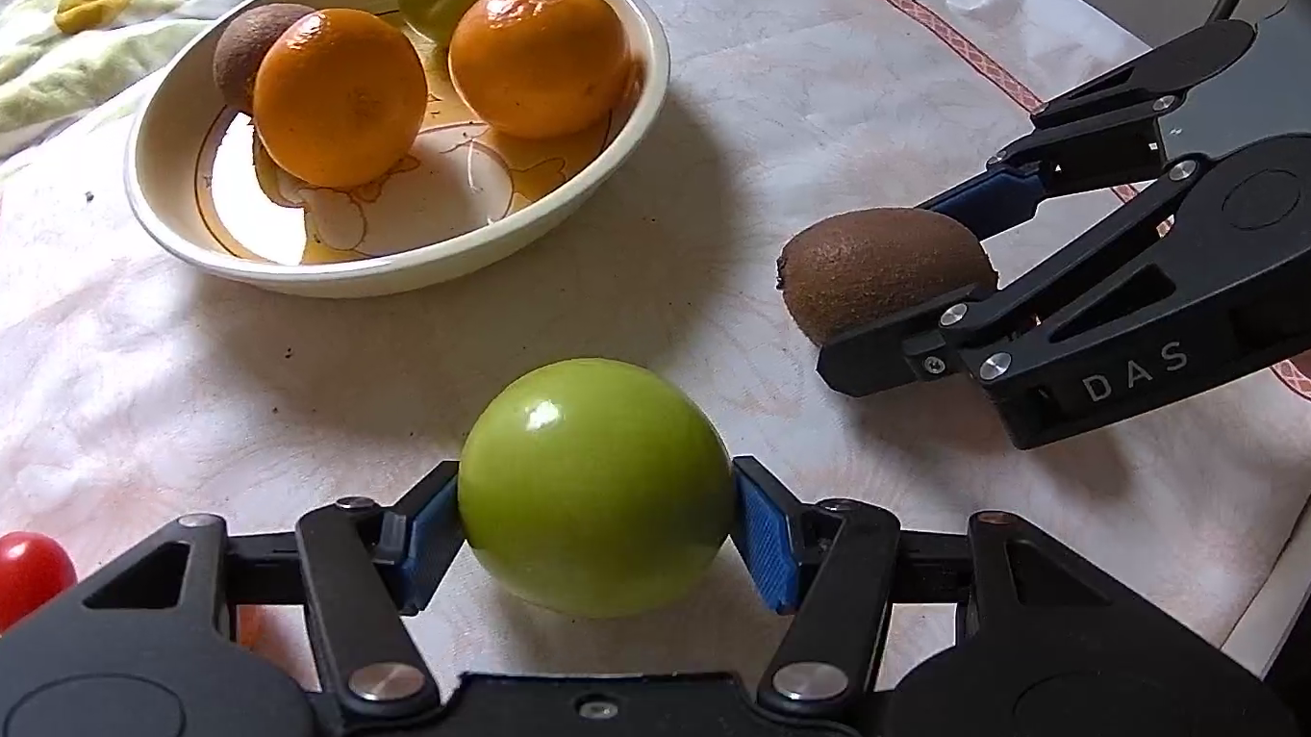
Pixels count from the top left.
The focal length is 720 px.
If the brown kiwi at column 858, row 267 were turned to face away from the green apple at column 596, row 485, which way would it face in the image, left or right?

Right

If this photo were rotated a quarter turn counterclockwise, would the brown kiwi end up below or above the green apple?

Above

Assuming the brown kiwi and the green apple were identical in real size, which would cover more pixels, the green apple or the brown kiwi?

The green apple

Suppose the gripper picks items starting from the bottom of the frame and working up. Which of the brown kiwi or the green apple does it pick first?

The green apple

